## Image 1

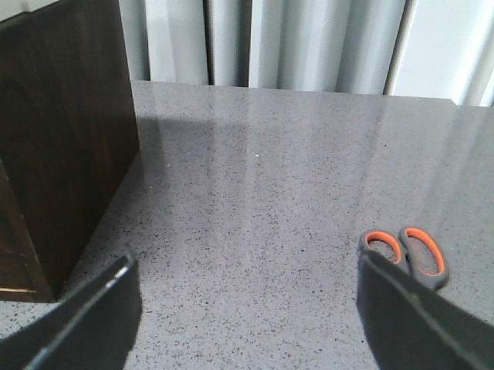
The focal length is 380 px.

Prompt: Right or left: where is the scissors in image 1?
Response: Right.

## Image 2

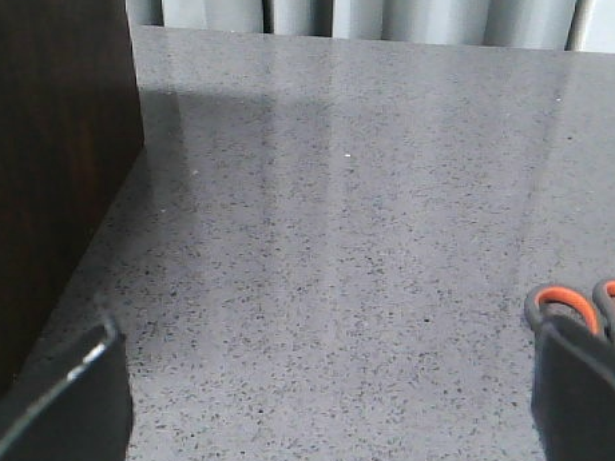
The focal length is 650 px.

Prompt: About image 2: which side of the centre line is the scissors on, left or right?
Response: Right.

